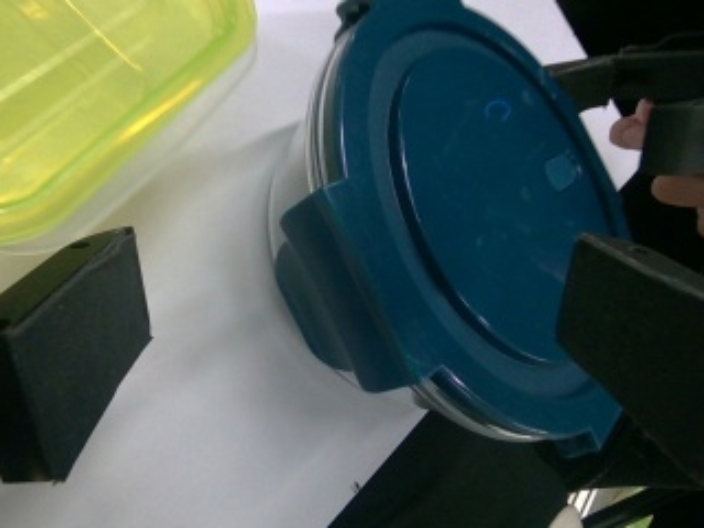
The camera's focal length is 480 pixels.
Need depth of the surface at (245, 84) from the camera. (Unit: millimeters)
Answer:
188 millimeters, roughly.
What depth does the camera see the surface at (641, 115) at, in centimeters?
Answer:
I'd say 23.1 centimeters.
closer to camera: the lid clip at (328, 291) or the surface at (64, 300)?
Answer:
The surface at (64, 300), by the look of it.
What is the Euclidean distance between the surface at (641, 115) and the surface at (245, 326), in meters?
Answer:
Just about 0.206 meters.
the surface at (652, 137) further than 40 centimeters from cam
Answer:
No.
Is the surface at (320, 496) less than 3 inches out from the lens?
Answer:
No.
